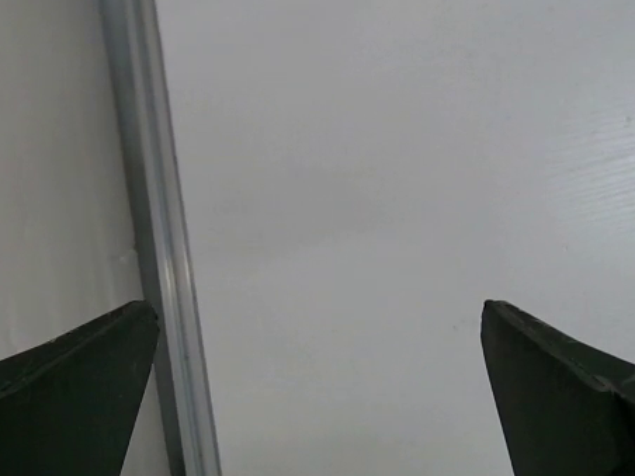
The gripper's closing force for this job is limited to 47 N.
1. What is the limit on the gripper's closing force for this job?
47 N
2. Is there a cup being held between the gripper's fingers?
No
3. distance camera the metal edge rail at pixel column 170, row 329
[centimetres]
49.1
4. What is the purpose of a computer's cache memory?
Cache memory stores frequently used data so that the processor can access it quickly.
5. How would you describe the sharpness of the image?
Soft and slightly blurry
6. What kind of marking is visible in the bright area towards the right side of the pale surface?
Faint fine streaks
